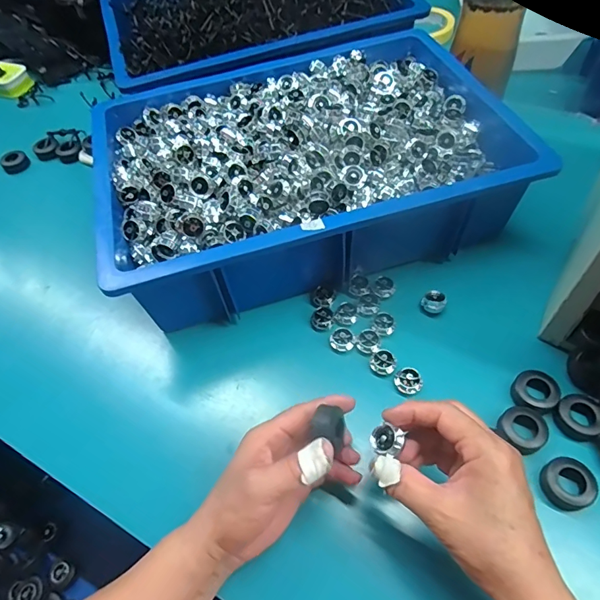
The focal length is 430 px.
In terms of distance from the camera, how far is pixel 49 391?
0.445m

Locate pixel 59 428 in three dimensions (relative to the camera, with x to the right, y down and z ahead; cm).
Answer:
(-23.7, 12.7, 42.3)

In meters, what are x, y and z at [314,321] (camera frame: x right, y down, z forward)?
(0.016, 0.023, 0.455)

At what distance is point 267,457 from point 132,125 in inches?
18.29

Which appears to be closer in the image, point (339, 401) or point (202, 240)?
point (339, 401)

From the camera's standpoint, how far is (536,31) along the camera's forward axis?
0.719m

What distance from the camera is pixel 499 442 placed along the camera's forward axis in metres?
0.270

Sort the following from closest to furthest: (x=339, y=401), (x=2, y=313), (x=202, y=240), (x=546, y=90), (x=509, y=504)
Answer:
(x=509, y=504)
(x=339, y=401)
(x=202, y=240)
(x=2, y=313)
(x=546, y=90)

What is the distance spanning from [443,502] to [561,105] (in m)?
0.680

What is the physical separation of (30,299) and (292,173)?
0.353 metres

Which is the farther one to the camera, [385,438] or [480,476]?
[385,438]

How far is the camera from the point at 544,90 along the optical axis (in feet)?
2.256

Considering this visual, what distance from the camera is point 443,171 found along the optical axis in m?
0.475

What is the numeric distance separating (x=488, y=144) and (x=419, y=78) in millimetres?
137

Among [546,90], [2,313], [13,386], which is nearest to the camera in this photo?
[13,386]

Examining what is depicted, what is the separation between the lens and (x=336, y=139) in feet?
1.586

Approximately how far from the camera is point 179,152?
1.509ft

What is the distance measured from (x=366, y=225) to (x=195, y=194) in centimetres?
17.8

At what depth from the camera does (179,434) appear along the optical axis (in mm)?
405

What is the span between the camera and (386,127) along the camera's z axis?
494 mm

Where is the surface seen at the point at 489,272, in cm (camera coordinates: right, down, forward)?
(21.9, -3.2, 49.6)

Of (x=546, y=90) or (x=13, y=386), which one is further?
(x=546, y=90)

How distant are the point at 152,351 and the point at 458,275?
1.149ft
